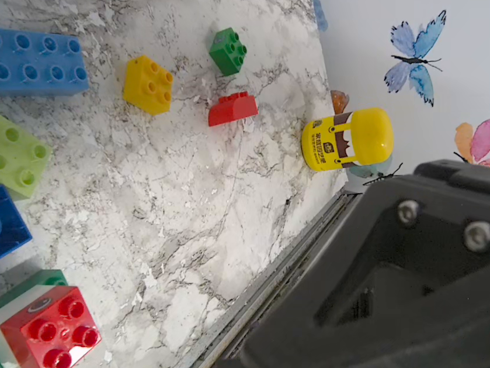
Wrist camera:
> Is it the yellow-lidded jar or the blue brick @ <13, 64> that's farther from the camera?
A: the blue brick
B: the yellow-lidded jar
B: the yellow-lidded jar
> How big is the yellow-lidded jar along its longest side?
A: 12.7 cm
B: 22.1 cm
A: 12.7 cm
